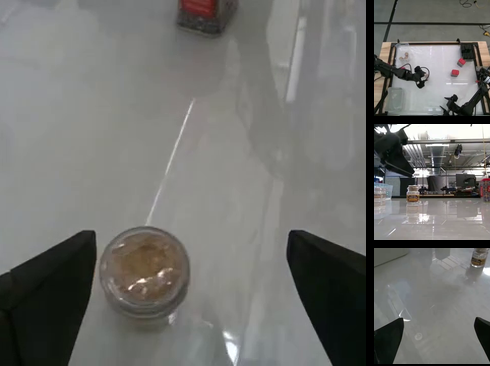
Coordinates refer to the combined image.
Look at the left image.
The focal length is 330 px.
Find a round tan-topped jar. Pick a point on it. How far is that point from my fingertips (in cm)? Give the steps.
Where the fingertips would meet: at (193, 243), depth ≈ 11.0 cm
Round tan-topped jar: at (143, 273), depth ≈ 14.2 cm
Ahead = object depth - fingertip depth = 14.2 - 11.0 = 3.2 cm
Right of the fingertips ≈ -1.9 cm
Down from the fingertips ≈ 1.9 cm
Distance = √(ahead² + right² + down²) = √(3.2² + (-1.9)² + 1.9²) = 4.2 cm
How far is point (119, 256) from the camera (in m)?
0.146
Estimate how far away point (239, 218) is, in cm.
21.0
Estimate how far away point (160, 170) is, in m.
0.228
